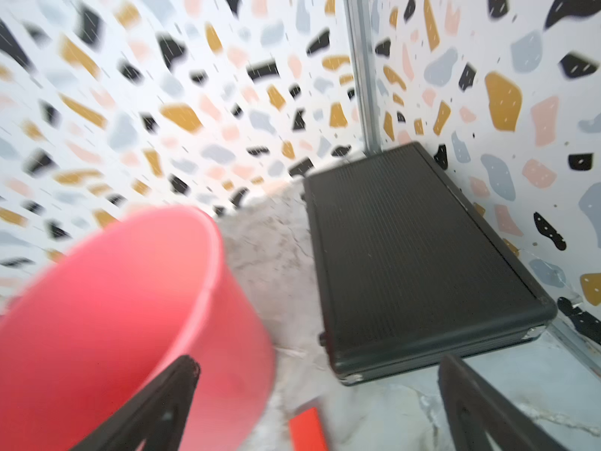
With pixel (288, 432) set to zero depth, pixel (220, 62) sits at 161 millimeters.
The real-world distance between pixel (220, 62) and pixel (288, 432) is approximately 490 millimeters.
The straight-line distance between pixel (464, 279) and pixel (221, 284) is 225 millimeters.
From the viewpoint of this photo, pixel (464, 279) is 240 millimeters away.
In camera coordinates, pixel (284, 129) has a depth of 514 millimeters.
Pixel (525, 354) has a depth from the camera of 234 millimeters.
